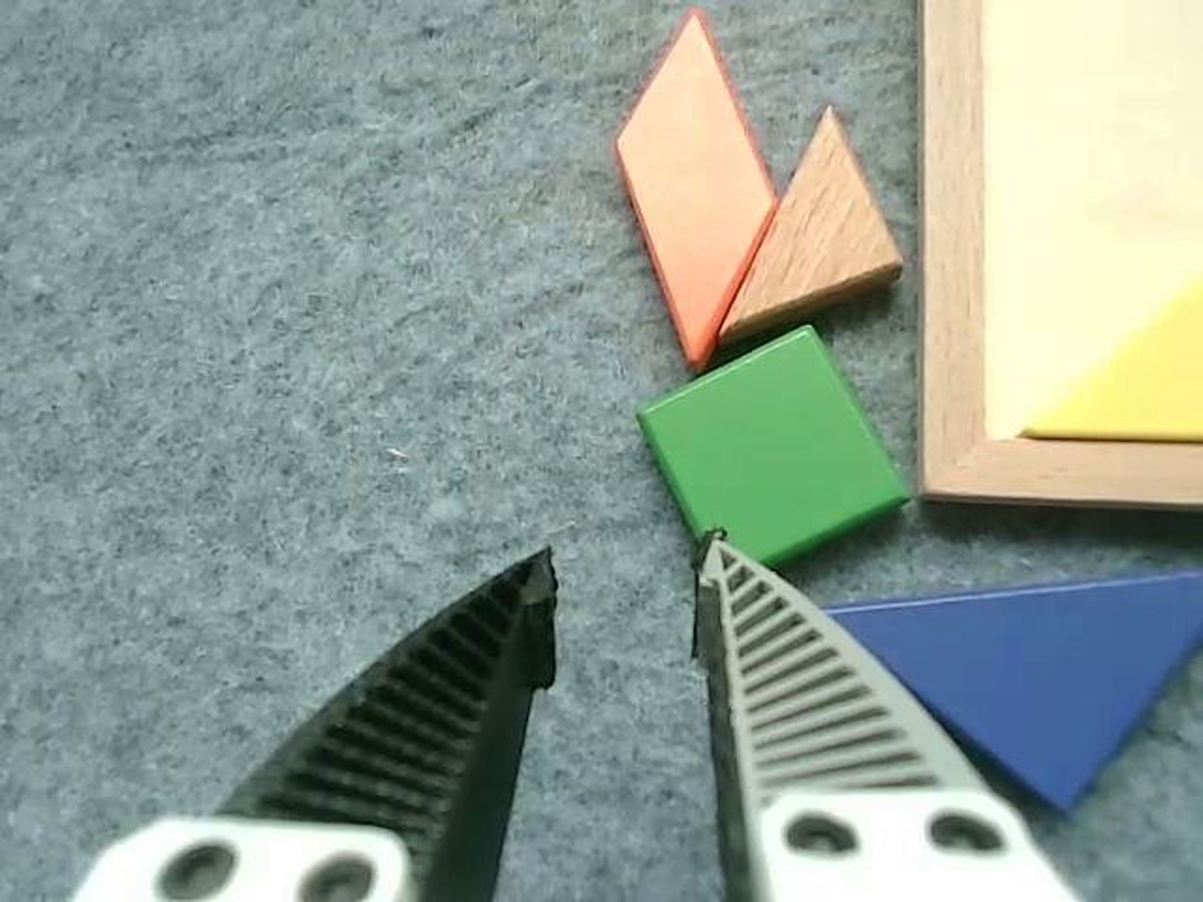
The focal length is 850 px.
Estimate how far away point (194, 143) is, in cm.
20.1
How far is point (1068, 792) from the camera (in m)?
0.126
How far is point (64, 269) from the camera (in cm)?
20.1
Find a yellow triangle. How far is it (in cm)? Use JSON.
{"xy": [1138, 386], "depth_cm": 13.5}
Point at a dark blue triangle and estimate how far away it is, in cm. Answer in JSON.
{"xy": [1053, 658], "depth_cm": 13.0}
